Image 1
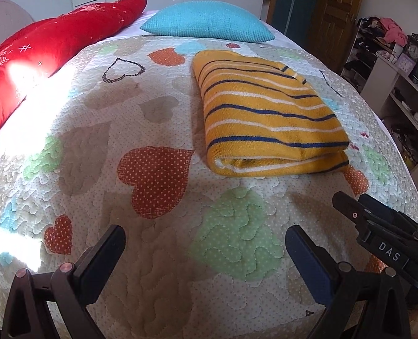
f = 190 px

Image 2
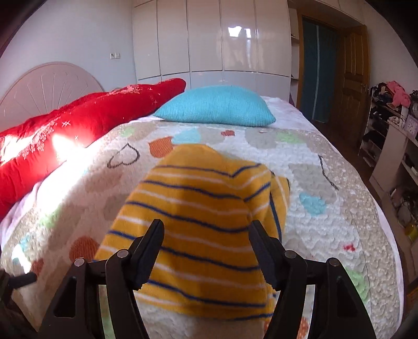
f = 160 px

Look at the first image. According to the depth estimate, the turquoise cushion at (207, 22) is forty-six centimetres from the camera.
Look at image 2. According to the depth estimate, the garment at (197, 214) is seventeen centimetres from the camera.
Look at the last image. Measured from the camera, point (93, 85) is one hundred seventeen centimetres away.
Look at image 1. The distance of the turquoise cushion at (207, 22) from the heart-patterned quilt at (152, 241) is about sixty-one centimetres.
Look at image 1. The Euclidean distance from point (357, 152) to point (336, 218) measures sixteen centimetres.
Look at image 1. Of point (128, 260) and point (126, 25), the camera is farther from point (126, 25).
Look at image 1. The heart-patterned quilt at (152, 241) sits sixteen centimetres from the camera.
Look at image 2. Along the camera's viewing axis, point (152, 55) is one hundred sixty-four centimetres out.
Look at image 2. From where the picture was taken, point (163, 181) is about twenty-one centimetres away.
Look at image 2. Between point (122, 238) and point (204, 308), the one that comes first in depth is point (204, 308).
